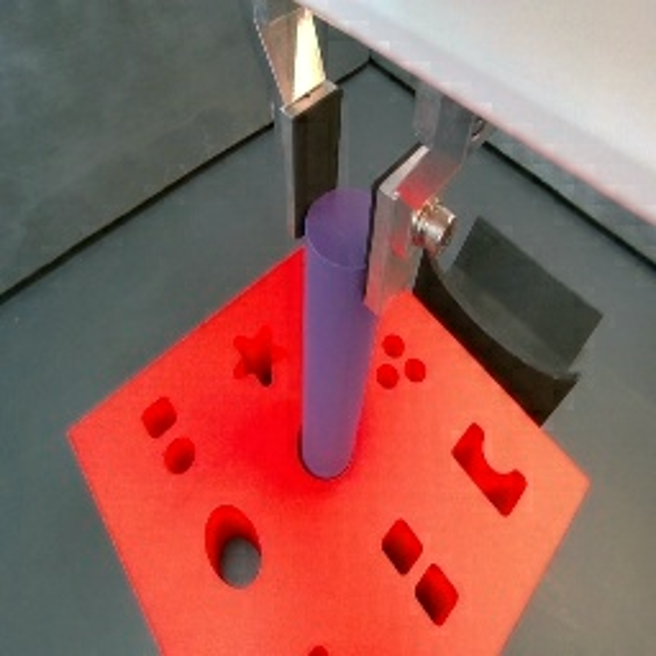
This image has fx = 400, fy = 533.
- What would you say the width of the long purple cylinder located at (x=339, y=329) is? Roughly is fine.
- 3 cm
